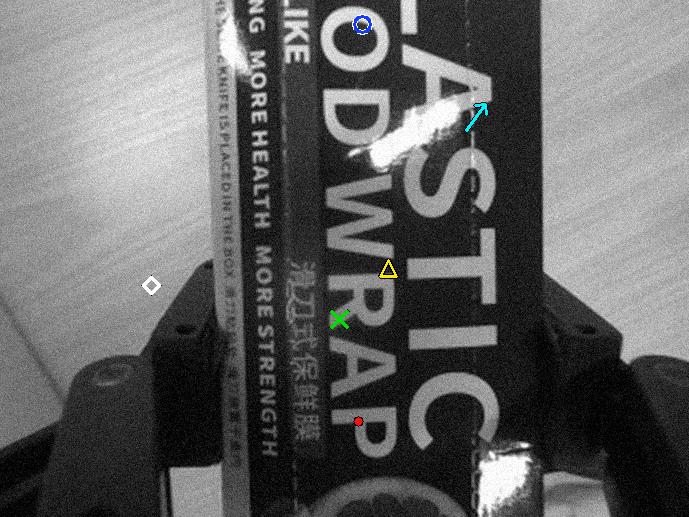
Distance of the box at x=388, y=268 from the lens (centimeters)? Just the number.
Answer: 7.8
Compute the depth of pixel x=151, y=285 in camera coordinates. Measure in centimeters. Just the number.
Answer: 22.5
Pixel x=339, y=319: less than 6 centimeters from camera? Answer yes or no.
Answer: No.
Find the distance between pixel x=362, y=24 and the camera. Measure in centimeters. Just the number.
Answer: 7.6
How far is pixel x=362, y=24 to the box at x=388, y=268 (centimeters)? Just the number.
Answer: 4.0
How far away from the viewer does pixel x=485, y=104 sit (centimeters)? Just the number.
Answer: 7.9
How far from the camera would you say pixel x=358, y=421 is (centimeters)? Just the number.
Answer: 7.7
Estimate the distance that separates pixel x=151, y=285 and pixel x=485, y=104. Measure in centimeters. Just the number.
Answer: 19.2
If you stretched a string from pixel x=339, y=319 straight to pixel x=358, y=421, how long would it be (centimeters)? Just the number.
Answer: 1.7
